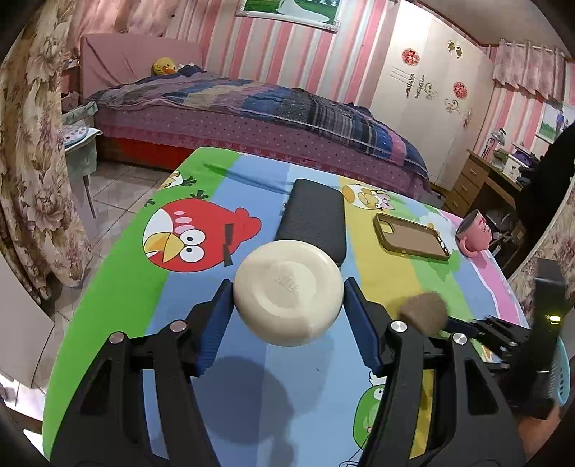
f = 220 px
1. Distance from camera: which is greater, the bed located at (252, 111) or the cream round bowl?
The bed
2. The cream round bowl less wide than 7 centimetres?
Yes
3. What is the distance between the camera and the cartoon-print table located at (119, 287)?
Approximately 14.9 centimetres
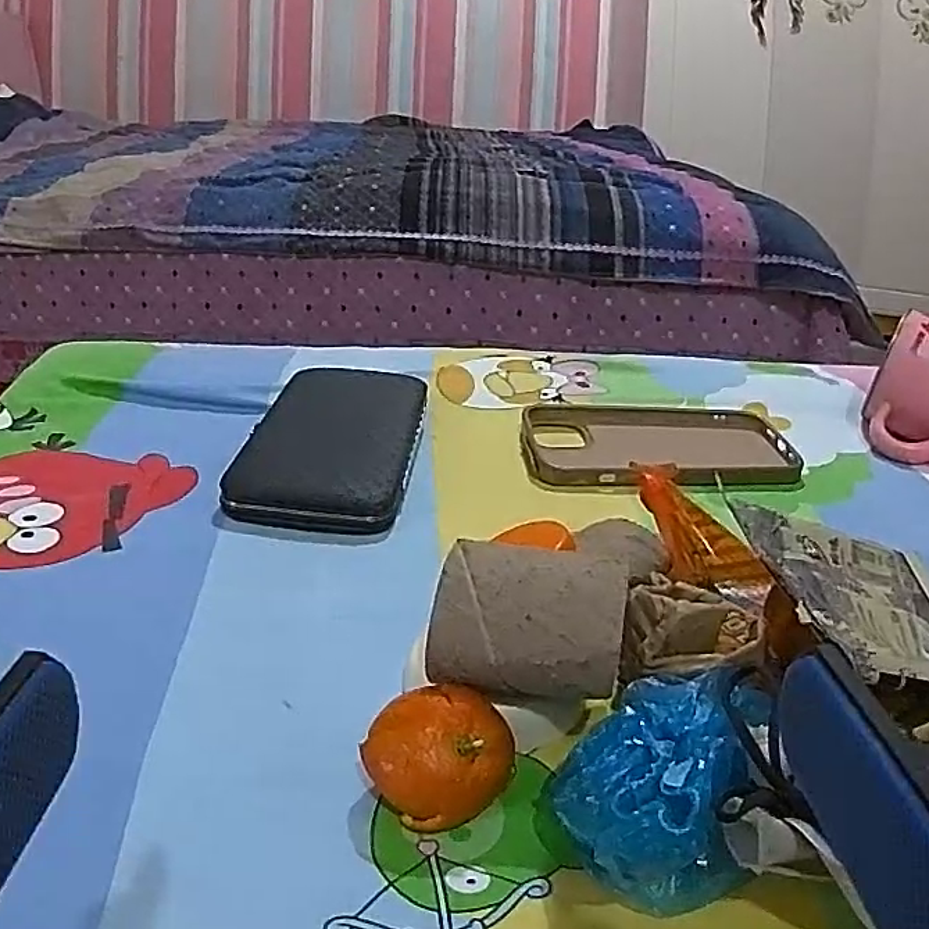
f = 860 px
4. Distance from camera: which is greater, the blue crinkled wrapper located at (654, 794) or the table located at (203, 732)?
The table
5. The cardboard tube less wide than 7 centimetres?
Yes
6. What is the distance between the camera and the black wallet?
Approximately 41.8 centimetres
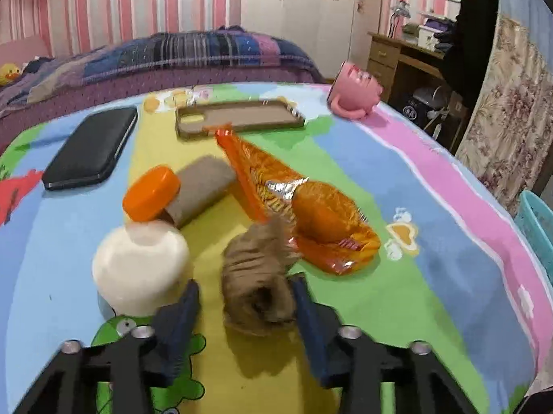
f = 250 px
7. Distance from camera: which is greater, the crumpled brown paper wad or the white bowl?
The white bowl
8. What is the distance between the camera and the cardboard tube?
Approximately 15.2 centimetres
